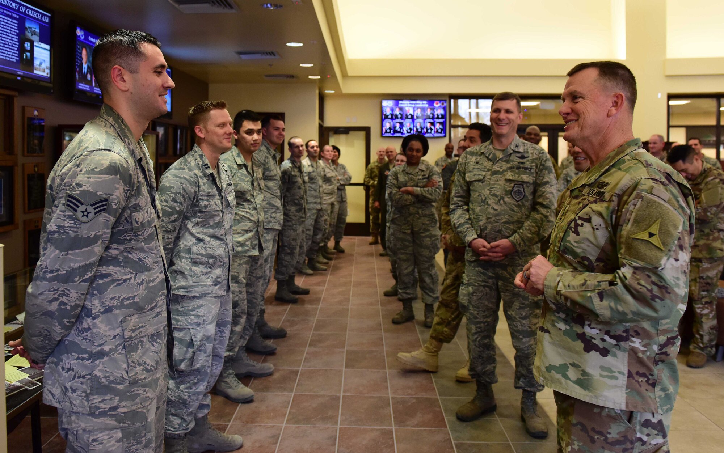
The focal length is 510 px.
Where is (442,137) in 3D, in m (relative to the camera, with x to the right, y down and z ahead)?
(1.68, -1.87, 10.70)

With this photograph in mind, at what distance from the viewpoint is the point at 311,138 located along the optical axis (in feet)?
30.5

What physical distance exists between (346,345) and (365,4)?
823 centimetres

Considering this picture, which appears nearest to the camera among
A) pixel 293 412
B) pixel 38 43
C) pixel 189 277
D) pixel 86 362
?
pixel 86 362

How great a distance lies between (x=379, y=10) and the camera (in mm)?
10445

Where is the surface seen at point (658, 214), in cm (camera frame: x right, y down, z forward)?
(75, -3, 130)

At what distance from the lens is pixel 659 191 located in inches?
52.2

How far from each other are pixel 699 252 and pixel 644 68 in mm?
6754

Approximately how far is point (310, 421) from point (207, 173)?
4.94 ft

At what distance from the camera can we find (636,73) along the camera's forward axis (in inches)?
367

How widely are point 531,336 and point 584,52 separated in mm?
9413

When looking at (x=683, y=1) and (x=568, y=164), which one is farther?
(x=683, y=1)

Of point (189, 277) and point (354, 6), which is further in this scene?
point (354, 6)

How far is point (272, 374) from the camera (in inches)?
141

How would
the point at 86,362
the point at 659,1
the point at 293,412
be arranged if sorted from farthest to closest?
the point at 659,1 → the point at 293,412 → the point at 86,362

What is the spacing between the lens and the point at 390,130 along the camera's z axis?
35.3 feet

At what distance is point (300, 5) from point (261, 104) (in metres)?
4.80

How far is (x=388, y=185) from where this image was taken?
5.09 m

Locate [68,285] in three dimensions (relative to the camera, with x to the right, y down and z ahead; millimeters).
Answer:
(-784, 157, 1367)

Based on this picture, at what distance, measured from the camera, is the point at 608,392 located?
140 centimetres

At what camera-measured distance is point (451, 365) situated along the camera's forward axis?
3809 millimetres

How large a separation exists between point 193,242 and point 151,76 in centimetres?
98

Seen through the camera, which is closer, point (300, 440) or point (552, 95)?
point (300, 440)
